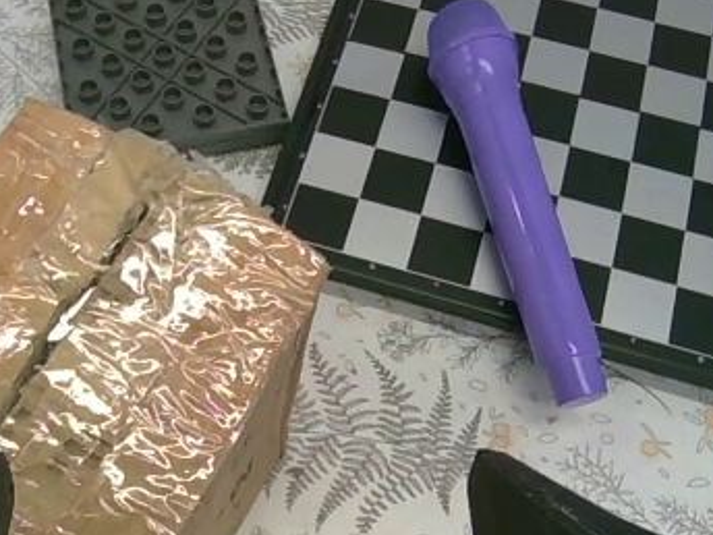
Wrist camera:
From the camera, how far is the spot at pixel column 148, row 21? 50.8 centimetres.
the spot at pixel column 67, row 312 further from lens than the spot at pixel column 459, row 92 Nope.
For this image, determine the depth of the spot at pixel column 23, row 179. 22.6 centimetres.
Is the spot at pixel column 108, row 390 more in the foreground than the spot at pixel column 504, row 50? Yep.
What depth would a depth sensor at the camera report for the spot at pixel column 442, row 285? 44.9 centimetres.
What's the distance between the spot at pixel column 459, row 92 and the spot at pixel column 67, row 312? 30.9 centimetres.
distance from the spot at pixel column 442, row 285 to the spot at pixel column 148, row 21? 24.4 centimetres.
